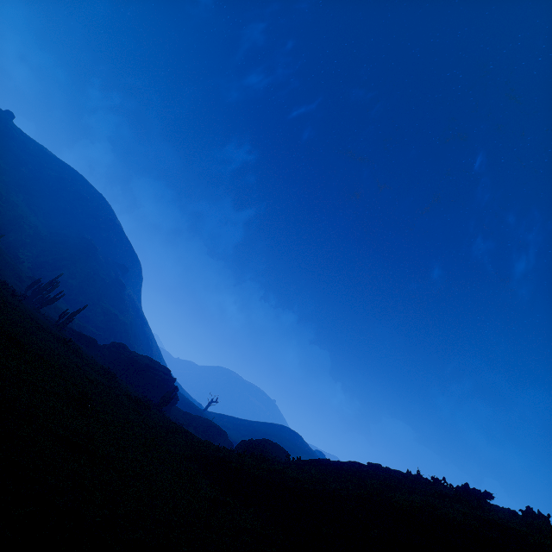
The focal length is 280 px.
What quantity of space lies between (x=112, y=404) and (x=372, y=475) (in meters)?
11.8

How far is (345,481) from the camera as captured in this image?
37.9ft

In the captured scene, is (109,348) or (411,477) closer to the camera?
(411,477)

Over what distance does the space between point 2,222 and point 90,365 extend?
69825 mm

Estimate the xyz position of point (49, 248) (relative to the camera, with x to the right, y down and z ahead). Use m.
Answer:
(-59.47, -7.14, 72.50)

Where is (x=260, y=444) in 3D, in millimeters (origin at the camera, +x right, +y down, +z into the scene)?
(-1542, 17221, 28188)

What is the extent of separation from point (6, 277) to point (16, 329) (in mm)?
48960

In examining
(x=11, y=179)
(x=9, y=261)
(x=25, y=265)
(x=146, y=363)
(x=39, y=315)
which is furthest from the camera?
(x=11, y=179)

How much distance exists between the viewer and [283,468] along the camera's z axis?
37.8ft

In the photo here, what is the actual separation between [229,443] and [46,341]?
44.8 metres

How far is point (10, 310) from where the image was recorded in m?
13.7

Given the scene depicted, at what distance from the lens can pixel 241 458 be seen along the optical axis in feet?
38.8

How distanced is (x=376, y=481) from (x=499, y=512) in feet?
15.2

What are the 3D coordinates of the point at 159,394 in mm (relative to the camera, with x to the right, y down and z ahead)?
(-17943, 18208, 42375)

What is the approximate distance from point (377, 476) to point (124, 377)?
36245 mm

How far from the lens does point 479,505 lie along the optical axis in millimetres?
10414

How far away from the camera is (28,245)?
66.9 m

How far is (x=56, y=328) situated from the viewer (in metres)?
30.9

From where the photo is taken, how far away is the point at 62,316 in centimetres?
3231

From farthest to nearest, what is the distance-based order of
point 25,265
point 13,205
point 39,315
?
point 13,205, point 25,265, point 39,315

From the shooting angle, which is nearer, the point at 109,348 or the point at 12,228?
the point at 109,348

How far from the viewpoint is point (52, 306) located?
52438 millimetres

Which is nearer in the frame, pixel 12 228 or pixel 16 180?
pixel 12 228
